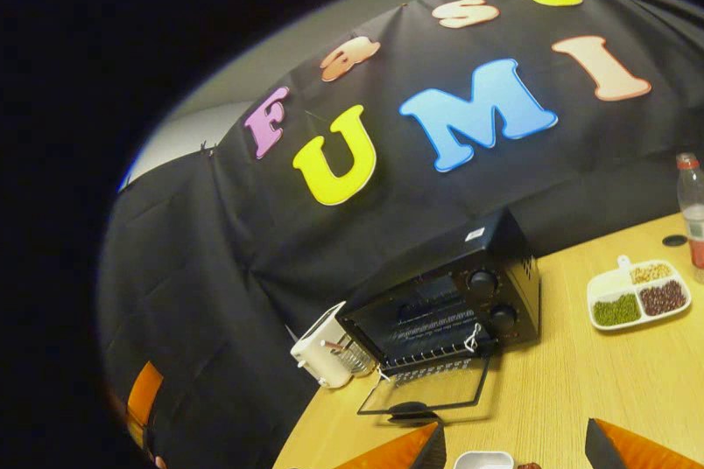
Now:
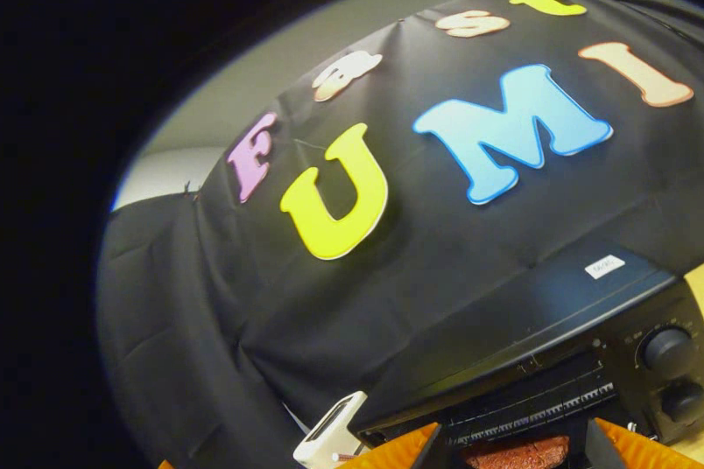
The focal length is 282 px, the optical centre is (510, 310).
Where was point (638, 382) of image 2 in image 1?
[472, 298]
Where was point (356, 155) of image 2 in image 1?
[354, 130]
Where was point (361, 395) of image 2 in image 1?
[343, 303]
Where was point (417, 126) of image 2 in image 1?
[402, 109]
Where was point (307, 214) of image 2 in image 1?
[314, 171]
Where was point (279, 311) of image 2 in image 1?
[287, 242]
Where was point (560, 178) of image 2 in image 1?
[507, 156]
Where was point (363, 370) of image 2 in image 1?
[348, 287]
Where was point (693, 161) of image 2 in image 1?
[624, 150]
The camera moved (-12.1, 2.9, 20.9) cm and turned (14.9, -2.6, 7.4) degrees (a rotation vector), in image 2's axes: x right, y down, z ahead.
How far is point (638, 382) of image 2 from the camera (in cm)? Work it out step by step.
Match in image 1: (472, 298)
Lens distortion: too large to triangulate
Depth ≈ 17.9 cm
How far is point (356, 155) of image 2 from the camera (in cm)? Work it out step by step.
Match in image 1: (354, 130)
Lens distortion: too large to triangulate
Depth ≈ 46.8 cm
